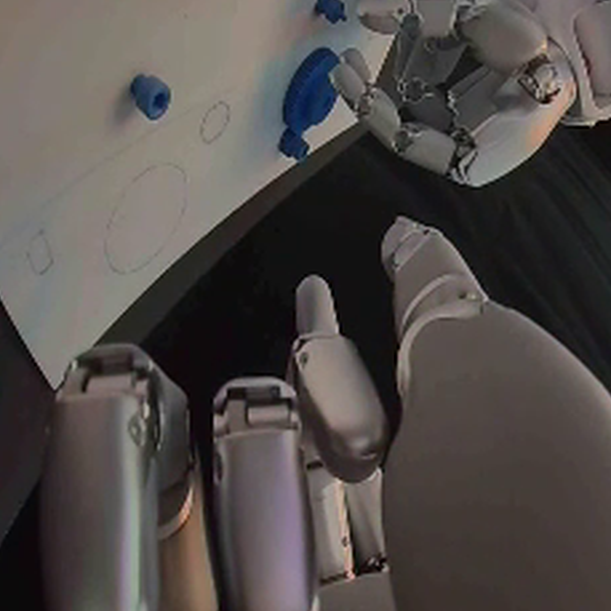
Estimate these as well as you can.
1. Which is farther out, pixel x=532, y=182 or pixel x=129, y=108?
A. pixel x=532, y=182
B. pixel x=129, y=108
A
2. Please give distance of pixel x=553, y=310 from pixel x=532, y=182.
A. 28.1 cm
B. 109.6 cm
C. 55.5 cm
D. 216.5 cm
C
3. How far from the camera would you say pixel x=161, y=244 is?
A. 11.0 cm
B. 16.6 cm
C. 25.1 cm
C
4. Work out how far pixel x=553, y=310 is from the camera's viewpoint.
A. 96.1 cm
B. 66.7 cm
A
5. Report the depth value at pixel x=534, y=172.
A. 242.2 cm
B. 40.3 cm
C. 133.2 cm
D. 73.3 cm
C
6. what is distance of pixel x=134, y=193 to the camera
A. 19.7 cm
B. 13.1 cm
A
